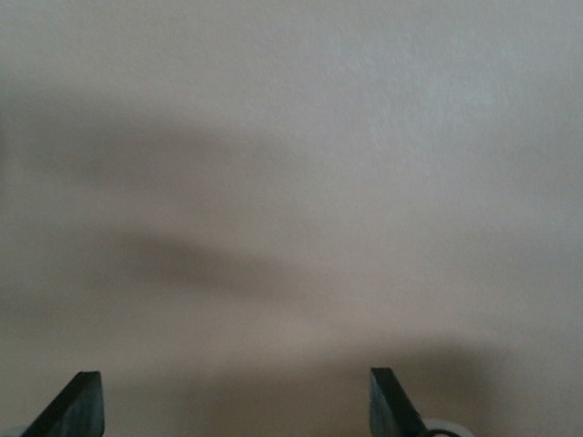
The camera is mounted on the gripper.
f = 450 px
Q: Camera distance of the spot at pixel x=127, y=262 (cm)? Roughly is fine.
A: 27
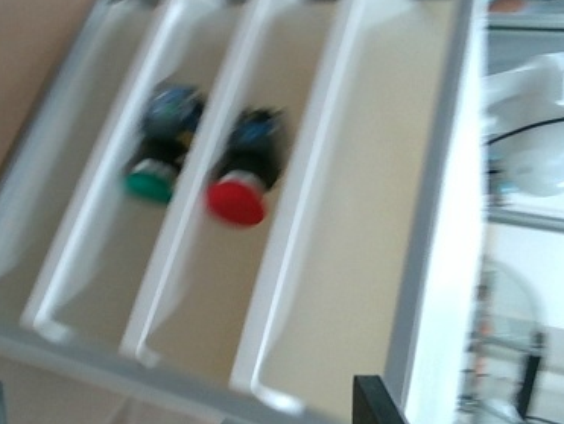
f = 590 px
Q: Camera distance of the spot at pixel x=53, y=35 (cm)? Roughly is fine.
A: 41
